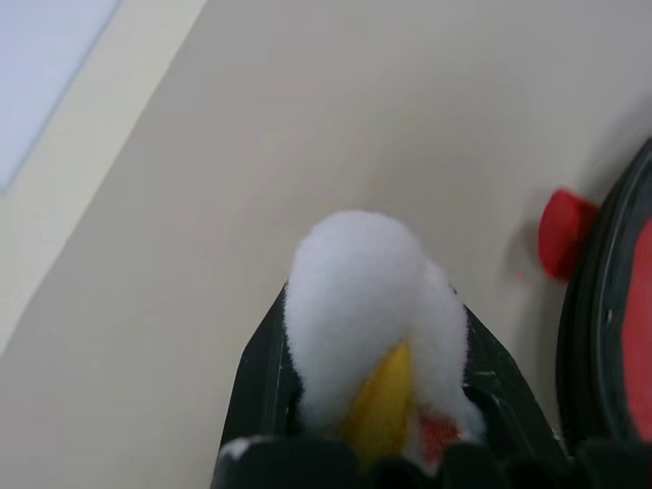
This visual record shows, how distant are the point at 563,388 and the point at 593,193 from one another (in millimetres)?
65

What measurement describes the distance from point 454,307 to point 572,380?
2.61 inches

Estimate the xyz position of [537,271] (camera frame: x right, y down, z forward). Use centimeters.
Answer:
(7.1, 0.8, 13.4)

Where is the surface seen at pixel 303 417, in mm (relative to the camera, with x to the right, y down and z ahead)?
(-4, 27, 63)

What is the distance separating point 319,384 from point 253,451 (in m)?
0.014

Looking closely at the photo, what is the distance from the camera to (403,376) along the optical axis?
64 millimetres

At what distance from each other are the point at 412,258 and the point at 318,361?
2.4 cm

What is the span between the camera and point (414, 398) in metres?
0.065

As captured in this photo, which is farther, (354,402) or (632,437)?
(632,437)

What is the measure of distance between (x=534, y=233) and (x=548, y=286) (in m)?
0.019

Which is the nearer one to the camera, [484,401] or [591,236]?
[484,401]

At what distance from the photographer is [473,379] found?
6.6 cm

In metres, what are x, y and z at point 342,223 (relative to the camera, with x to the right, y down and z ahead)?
(0.003, -0.004, 0.072)

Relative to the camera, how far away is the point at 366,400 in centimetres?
6.3

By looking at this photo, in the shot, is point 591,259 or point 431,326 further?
point 591,259

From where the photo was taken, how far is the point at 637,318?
10.7 cm

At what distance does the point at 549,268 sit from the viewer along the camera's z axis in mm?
129

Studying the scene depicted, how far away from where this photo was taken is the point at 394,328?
65 millimetres

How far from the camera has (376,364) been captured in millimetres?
65

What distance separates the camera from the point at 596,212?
12.4 centimetres
